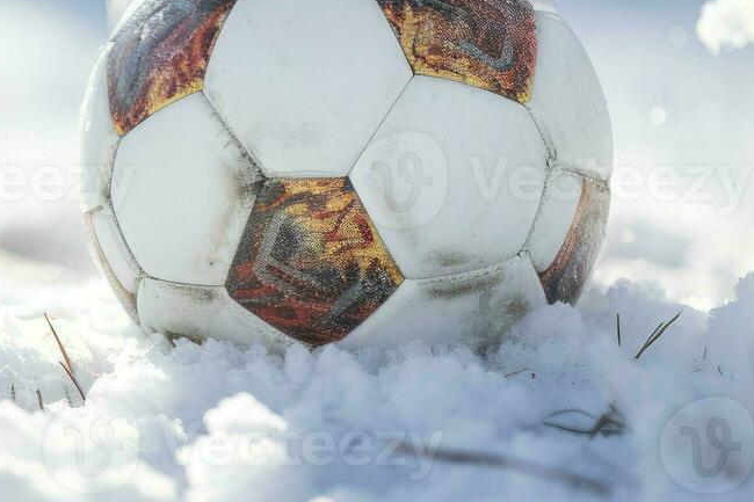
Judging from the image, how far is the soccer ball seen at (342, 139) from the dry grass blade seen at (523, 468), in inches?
That's roughly 6.1 in.
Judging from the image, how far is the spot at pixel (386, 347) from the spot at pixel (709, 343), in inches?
That's roughly 5.5 in.
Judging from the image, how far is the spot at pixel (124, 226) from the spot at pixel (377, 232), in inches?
That's roughly 4.5 in.
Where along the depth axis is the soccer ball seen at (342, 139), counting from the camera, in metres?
Depth: 0.591 m.
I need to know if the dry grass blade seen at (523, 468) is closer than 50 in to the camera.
yes
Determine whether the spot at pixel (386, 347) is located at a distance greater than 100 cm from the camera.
no
